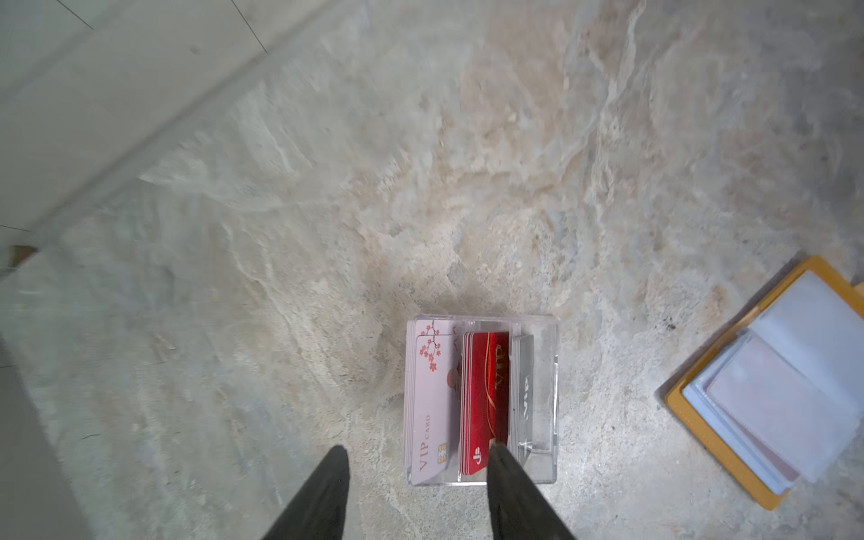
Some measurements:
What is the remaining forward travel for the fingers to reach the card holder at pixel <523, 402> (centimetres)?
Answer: 9.5
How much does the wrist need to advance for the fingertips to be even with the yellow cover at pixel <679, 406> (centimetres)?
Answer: 11.0
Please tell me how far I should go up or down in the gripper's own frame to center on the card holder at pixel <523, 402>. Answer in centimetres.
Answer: 7.6 down
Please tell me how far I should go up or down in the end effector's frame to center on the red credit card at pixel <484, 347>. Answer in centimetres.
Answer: 4.0 down
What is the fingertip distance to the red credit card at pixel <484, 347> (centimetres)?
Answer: 12.3
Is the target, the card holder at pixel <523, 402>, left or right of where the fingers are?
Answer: right
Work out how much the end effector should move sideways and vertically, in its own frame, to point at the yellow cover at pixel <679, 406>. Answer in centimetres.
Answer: 21.1 right, 9.8 down
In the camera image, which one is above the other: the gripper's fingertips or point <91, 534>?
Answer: the gripper's fingertips
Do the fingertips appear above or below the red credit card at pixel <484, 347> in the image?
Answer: below
